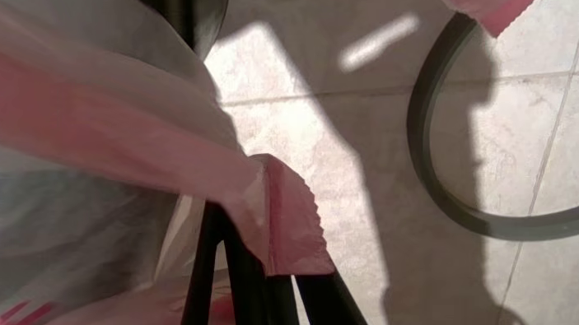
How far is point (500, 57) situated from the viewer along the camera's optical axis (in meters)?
0.434

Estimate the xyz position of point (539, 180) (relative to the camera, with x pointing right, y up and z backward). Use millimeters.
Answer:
(215, -18, -500)

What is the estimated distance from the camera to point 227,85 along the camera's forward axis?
0.416m

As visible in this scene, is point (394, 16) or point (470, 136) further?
point (470, 136)

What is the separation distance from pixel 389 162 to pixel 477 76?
0.306 feet

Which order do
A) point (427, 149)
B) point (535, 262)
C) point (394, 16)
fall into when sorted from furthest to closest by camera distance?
point (535, 262), point (427, 149), point (394, 16)

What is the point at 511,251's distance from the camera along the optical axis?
540 millimetres

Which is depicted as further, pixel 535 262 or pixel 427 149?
pixel 535 262

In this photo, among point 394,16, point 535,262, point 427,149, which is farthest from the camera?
point 535,262

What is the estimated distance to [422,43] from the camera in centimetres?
42.1

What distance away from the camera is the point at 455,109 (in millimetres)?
452

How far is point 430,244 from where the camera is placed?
0.525 meters

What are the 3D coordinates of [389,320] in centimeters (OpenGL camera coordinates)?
(10.4, -17.0, -57.3)

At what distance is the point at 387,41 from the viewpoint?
1.364 ft

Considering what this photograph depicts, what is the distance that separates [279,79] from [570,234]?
0.315m

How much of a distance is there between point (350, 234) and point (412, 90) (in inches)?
5.73

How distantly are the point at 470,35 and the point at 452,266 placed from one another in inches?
9.09

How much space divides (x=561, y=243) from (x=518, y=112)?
0.162 meters

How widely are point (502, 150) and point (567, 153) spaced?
0.183 feet

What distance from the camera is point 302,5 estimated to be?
393 millimetres

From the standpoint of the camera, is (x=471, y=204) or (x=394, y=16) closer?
(x=394, y=16)

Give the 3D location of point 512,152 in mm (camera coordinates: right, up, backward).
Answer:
(185, 7, -481)

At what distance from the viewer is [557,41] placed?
433 mm
